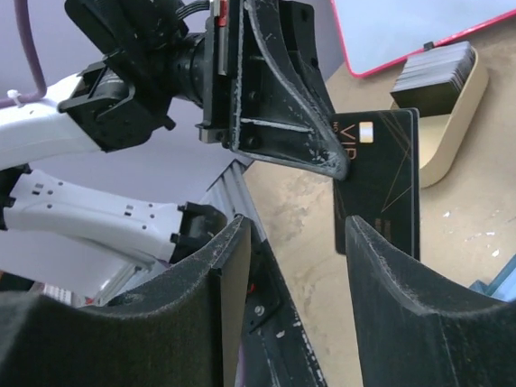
The dark glossy credit card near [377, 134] lies roughly eighty-four millimetres from the fingertips.
